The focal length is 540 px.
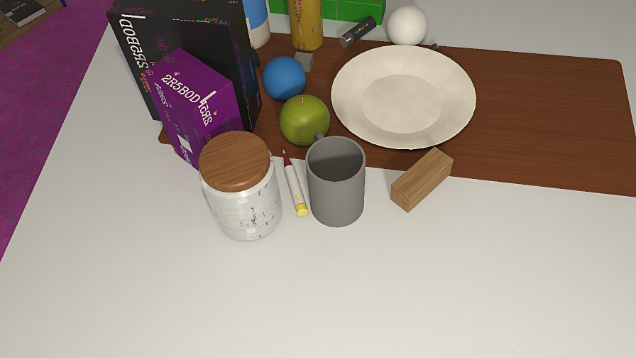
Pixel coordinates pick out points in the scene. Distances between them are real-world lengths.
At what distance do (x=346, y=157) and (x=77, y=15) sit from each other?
188.8 cm

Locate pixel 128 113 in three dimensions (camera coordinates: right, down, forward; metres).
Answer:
(-0.293, -0.101, 0.833)

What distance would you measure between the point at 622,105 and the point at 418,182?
35.3 cm

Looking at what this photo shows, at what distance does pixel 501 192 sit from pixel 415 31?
289 mm

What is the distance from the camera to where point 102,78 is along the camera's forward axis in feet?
2.891

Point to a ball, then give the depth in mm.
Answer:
[283, 78], 777 mm

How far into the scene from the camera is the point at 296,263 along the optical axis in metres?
0.671

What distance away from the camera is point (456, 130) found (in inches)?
29.46

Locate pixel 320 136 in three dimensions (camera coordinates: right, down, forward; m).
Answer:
(0.003, -0.053, 0.674)

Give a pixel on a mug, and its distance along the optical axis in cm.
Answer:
[336, 167], 70.6 cm

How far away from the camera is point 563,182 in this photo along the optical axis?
2.354 feet

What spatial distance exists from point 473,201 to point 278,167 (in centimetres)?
26.9

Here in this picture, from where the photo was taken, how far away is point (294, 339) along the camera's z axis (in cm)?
61.6

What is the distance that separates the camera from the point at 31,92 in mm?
1915

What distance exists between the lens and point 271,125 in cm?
80.1

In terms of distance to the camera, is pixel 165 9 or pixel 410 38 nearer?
pixel 165 9

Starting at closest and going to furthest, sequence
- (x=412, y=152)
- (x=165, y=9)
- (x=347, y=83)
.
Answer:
(x=165, y=9) < (x=412, y=152) < (x=347, y=83)

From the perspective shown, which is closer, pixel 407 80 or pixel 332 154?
pixel 332 154

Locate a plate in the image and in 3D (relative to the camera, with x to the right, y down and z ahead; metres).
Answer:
(403, 96), at (0.129, -0.124, 0.815)

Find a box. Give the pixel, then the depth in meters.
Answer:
(192, 102), 0.619 meters

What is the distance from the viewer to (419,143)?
74.4 cm
